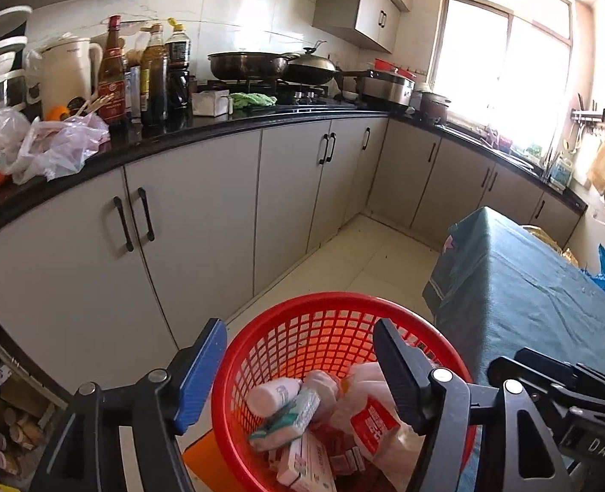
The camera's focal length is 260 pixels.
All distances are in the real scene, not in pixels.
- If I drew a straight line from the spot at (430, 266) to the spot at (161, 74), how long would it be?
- Roughly 63.7 inches.
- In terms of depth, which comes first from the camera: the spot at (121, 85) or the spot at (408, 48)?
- The spot at (121, 85) is nearer the lens.
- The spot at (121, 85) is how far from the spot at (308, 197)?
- I get 31.7 inches.
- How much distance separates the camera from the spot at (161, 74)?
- 16.4 inches from the camera.
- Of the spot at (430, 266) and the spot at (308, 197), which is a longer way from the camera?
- Farther: the spot at (430, 266)
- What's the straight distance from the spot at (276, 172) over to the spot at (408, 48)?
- 70.0 inches
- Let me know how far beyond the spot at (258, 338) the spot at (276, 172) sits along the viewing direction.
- I'd say 23.7 inches.
